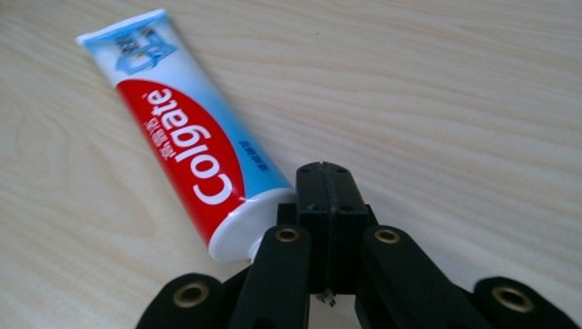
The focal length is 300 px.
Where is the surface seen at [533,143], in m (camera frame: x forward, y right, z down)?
(0.137, 0.112, -0.010)

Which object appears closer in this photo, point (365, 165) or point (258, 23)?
point (365, 165)

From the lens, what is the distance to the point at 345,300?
93 mm

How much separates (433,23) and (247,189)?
0.17m

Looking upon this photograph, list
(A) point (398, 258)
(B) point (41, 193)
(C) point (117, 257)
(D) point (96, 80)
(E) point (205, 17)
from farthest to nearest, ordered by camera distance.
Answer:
(E) point (205, 17) → (D) point (96, 80) → (B) point (41, 193) → (C) point (117, 257) → (A) point (398, 258)

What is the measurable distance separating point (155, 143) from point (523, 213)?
0.16 m

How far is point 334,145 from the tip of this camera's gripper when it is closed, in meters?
0.04

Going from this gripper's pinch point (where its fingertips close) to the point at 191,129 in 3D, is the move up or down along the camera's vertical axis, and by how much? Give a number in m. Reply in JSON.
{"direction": "up", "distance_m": 0.022}

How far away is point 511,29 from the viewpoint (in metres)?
0.18

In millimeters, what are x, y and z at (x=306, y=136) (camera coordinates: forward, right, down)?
(150, 8, -14)

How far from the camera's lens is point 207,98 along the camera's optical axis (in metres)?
0.15

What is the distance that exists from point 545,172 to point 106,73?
0.23m

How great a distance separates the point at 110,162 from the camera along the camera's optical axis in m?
0.15

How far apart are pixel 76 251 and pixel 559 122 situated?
23.0 centimetres

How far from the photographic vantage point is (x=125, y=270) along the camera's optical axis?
12.4 centimetres

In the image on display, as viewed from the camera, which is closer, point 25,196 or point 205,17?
point 25,196

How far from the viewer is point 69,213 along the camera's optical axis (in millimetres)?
141

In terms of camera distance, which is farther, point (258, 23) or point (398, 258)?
point (258, 23)

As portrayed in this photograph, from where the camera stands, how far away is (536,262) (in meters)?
0.11

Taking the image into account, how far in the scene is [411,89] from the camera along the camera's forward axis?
0.16 metres

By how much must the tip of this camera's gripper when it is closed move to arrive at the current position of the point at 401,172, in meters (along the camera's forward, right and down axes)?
(0.023, 0.042, -0.003)

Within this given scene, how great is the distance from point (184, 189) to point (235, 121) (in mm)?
40

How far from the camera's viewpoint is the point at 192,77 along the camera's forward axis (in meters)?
0.16

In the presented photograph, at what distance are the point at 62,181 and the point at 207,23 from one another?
0.14 m

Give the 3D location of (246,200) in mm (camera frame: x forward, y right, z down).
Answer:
(93, -14, 11)

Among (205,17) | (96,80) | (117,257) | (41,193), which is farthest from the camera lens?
(205,17)

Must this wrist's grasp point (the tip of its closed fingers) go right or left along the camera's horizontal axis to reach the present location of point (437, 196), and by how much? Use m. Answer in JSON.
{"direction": "right", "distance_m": 0.054}
